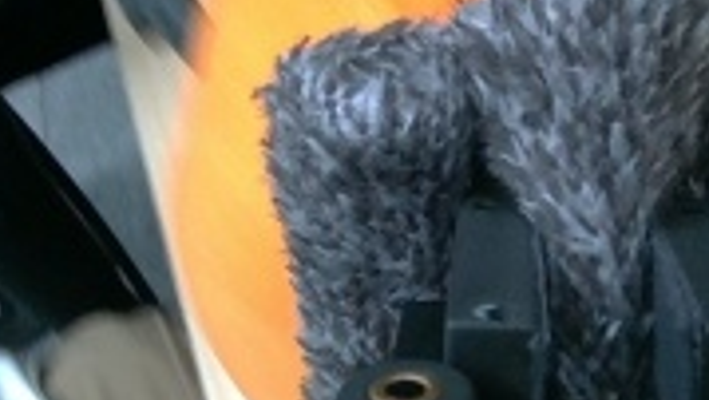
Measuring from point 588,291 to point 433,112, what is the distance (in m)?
0.024

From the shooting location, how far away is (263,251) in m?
0.148

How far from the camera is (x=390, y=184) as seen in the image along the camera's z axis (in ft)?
0.289

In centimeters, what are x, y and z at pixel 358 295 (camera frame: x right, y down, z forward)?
(0.1, 1.0, 9.4)

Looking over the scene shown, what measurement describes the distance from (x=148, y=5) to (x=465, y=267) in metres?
0.125

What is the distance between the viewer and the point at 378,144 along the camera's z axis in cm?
8.6

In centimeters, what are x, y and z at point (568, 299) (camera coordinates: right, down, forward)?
(2.2, 1.0, 8.5)

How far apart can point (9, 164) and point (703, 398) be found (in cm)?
47.8

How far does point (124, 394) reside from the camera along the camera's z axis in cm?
37.6

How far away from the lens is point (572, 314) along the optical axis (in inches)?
3.33

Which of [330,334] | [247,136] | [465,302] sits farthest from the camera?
[247,136]

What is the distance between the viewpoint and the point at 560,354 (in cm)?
8.5

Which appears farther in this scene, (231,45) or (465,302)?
(231,45)

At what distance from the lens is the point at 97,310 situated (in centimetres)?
57.8

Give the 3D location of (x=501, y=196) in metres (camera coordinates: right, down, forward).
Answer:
(0.016, 0.000, 0.090)

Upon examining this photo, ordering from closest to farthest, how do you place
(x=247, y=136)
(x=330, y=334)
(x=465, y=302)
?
1. (x=465, y=302)
2. (x=330, y=334)
3. (x=247, y=136)

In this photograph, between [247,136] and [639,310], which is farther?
[247,136]

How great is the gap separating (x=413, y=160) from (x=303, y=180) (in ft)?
0.039

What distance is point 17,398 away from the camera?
0.380 metres

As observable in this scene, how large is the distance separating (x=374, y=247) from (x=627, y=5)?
36 millimetres

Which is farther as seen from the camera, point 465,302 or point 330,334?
point 330,334

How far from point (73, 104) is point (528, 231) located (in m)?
1.739

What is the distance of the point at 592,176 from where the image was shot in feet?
0.268
